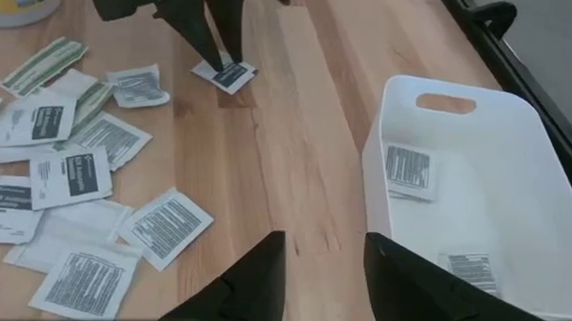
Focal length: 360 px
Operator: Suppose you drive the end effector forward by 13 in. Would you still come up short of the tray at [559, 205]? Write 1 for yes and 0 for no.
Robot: 0
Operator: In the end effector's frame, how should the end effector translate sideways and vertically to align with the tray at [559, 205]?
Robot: Aligning the claw with the tray at [559, 205] in the end effector's frame takes 19.1 cm to the right and 5.8 cm down.
